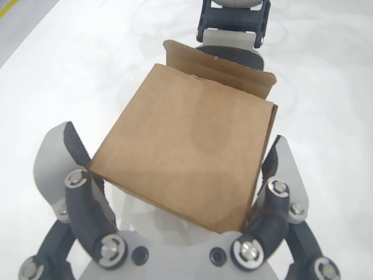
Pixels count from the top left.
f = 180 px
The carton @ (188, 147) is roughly 3.2 inches across.
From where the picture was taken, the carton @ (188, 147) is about 3.7 inches away.
